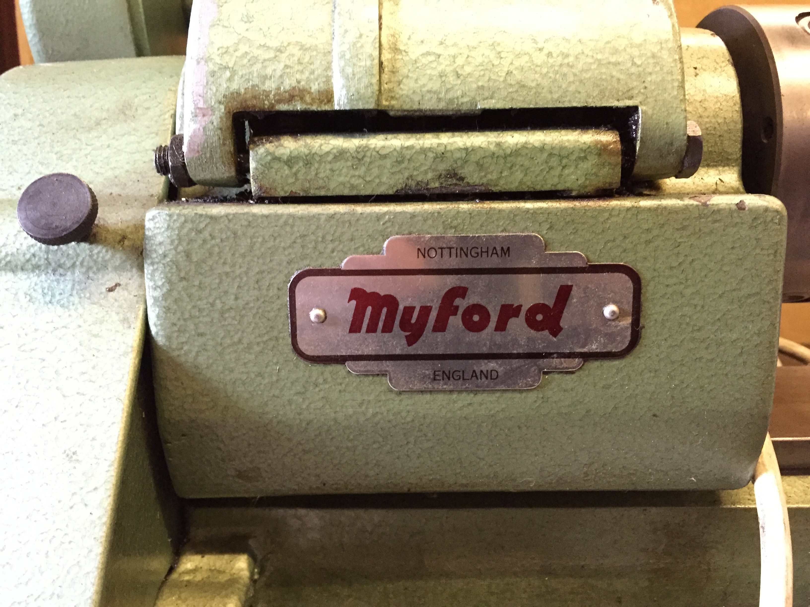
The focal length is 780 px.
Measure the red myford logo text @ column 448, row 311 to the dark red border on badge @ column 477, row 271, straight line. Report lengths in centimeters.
1.3
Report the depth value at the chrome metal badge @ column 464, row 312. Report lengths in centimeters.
20.0
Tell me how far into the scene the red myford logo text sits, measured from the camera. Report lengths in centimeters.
20.0
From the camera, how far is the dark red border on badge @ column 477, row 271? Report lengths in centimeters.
19.8
